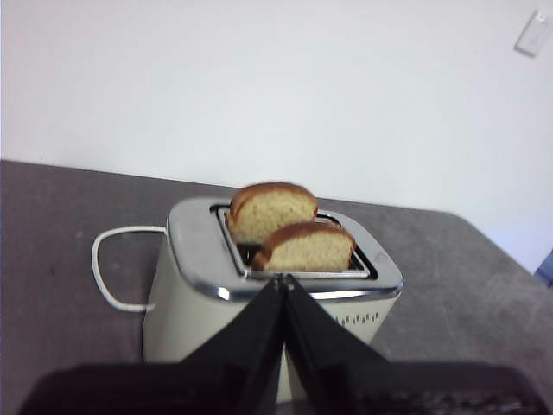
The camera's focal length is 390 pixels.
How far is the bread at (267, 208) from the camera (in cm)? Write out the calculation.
Real size ≈ 9.6 cm
Edges: (227, 227), (306, 191)
Apparent size = √((306 - 227)² + (227 - 191)²) = 87 px
Distance from the camera = focal length × real size / apparent size = 390 × 9.6 / 87 = 43.0 cm
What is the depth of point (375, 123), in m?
0.936
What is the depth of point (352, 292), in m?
0.384
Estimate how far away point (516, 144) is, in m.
1.169
